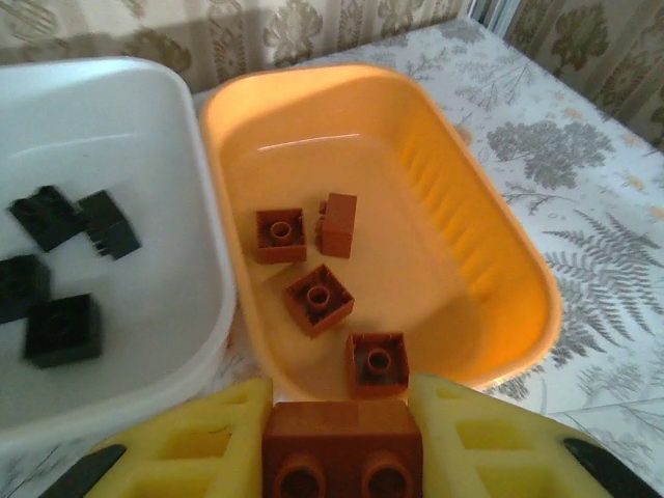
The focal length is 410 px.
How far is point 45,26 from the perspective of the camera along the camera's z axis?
0.28m

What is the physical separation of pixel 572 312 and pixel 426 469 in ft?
0.86

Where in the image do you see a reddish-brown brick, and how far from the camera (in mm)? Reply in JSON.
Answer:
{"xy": [342, 444], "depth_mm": 74}

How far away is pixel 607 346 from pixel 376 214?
0.18 metres

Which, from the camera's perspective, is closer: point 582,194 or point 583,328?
point 583,328

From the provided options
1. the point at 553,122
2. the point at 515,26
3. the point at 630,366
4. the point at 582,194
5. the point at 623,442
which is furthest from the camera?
the point at 515,26

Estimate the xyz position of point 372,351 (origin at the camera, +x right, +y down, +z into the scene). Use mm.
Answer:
(21, 56, 225)

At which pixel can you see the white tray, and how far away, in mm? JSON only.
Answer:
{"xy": [156, 259], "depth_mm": 269}

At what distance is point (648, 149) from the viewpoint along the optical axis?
394 mm

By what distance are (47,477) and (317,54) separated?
42.2 cm

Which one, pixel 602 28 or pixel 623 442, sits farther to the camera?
pixel 602 28

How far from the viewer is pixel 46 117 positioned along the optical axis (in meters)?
0.29

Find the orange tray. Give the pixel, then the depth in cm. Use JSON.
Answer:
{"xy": [477, 208], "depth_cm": 25.8}

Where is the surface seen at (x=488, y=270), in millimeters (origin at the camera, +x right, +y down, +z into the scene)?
(97, 13, 257)

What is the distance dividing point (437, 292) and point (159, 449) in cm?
23.1

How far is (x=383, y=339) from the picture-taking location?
0.23m

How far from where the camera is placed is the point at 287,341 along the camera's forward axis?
0.802 feet

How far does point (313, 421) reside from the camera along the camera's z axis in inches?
3.08

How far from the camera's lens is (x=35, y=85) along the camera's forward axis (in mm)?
273

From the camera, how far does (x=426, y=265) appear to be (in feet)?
0.95
